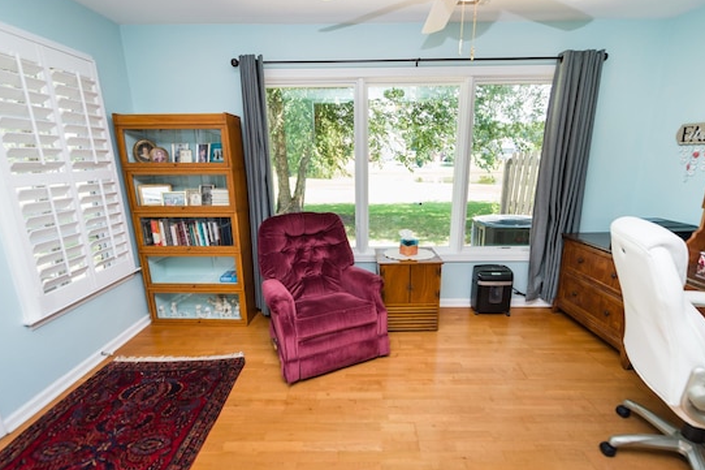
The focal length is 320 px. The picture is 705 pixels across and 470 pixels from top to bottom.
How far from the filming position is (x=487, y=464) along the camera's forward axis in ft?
4.85

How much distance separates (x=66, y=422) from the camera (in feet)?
5.80

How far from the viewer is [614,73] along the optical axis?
2.64 m

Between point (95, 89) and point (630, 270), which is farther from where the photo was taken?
point (95, 89)

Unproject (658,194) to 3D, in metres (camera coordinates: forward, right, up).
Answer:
(2.65, 2.57, 0.34)

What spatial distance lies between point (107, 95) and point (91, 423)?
2.28m

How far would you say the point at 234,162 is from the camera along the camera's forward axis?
8.56ft

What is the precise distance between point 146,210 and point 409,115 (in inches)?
93.1

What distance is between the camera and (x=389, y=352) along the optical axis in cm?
235

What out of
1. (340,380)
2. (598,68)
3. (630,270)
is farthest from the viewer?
(598,68)

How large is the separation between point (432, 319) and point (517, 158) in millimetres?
1643

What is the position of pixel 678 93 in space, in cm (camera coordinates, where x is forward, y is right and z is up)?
(249, 257, 111)

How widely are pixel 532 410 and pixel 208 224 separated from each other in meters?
2.67

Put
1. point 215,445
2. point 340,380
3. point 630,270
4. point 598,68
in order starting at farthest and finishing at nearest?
point 598,68
point 340,380
point 215,445
point 630,270

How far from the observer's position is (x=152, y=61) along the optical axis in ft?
8.86

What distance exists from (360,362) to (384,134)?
1.92 meters

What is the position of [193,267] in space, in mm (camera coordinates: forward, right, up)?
(3017, -1493, -308)

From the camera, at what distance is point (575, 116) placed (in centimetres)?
257

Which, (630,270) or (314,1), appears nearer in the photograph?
(630,270)

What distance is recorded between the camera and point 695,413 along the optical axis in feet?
3.92

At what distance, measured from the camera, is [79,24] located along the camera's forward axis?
2.27m

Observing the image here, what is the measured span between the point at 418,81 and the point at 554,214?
5.41 ft

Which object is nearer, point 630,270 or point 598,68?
point 630,270
